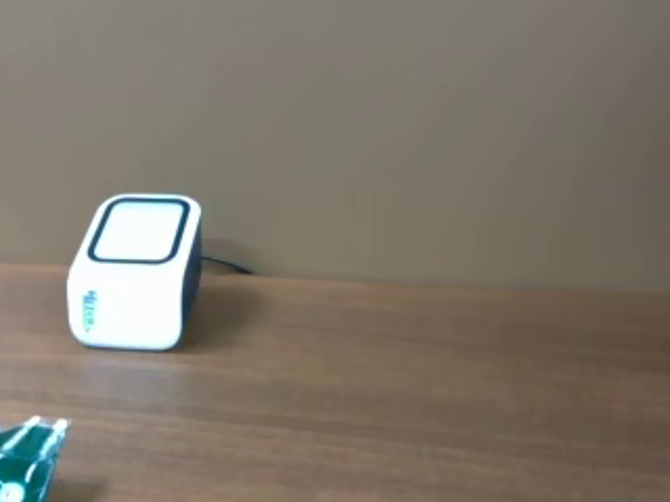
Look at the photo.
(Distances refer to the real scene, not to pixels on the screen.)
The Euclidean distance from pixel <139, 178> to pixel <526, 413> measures 38.9 centimetres.
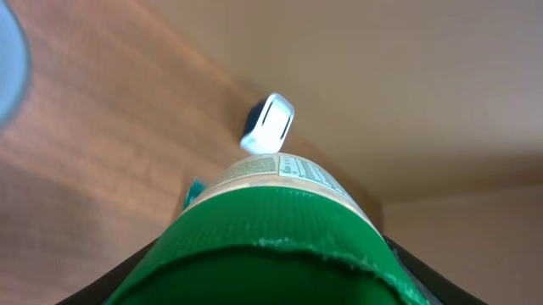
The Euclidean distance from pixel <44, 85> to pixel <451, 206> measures 110.0 centimetres.
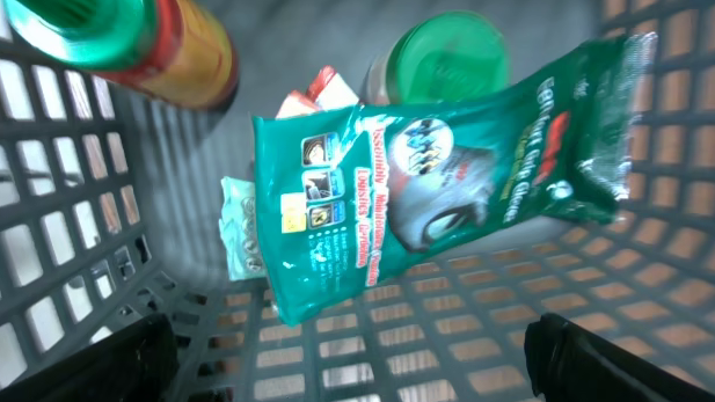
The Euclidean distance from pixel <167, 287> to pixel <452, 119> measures 22.5 centimetres.
